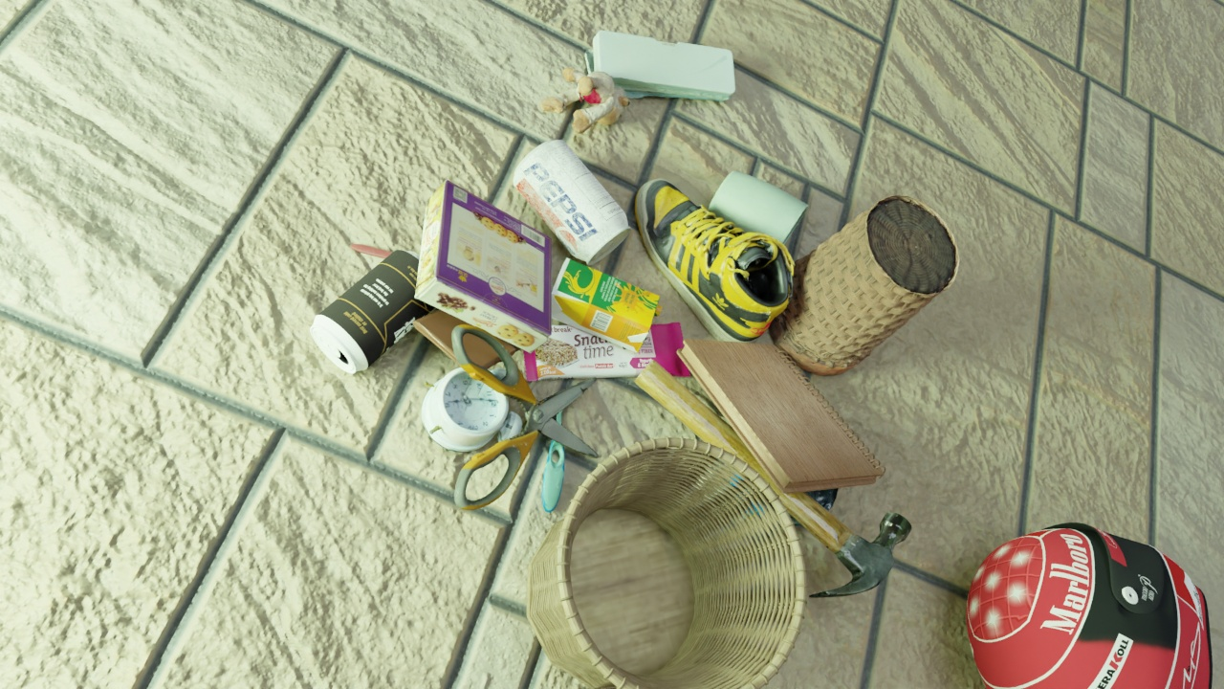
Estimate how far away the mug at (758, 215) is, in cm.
110.9
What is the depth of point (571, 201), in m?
0.98
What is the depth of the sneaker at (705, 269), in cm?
103.3
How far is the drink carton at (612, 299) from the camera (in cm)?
98.9
